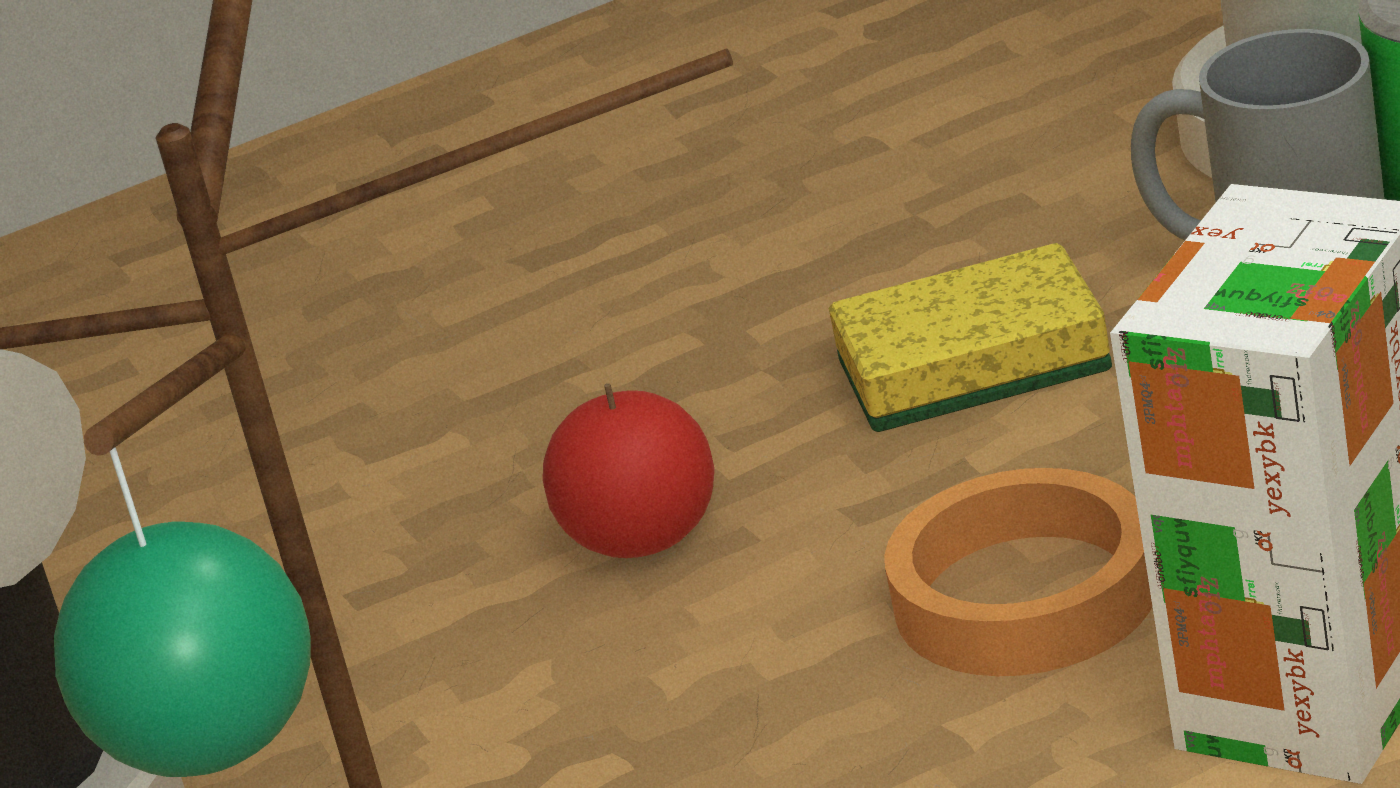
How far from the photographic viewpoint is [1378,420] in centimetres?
120.4

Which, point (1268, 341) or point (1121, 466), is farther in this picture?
point (1121, 466)

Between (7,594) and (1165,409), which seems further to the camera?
(7,594)

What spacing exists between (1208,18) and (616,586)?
0.475 metres

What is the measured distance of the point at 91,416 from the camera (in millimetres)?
1606

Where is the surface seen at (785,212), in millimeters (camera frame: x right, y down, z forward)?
(38, -80, 1643)

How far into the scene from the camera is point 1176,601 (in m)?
1.230

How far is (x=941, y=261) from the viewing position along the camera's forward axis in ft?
5.185

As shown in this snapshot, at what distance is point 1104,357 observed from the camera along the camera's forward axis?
4.851ft

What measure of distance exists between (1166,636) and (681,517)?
0.234 m

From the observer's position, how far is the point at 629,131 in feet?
5.706

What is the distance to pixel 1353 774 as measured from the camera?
123.1cm

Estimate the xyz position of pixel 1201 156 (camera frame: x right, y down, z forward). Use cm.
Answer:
(21.3, -10.1, 159.0)

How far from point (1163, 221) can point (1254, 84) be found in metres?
0.067

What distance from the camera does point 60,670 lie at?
3.170ft

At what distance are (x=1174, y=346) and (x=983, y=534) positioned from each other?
0.231 metres

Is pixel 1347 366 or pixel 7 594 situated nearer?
pixel 1347 366
